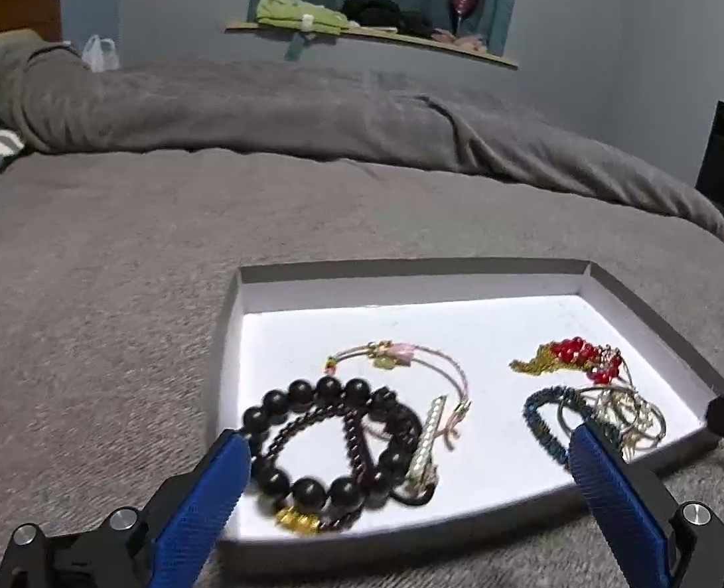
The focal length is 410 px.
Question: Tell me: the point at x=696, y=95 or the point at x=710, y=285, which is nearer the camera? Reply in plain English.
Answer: The point at x=710, y=285 is nearer the lens.

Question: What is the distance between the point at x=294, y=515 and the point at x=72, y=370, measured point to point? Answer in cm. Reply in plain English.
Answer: Looks like 16.9 centimeters.

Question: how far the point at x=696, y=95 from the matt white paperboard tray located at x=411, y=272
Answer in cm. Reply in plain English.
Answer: Estimated: 219.2 centimeters.

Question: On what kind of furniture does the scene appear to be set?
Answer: A bed with a grey cover

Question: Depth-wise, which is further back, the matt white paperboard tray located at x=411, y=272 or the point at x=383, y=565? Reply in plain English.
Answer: The matt white paperboard tray located at x=411, y=272 is farther.

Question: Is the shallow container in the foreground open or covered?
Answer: The container is open, with its contents visible.

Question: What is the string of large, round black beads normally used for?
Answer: Wearing as jewellery

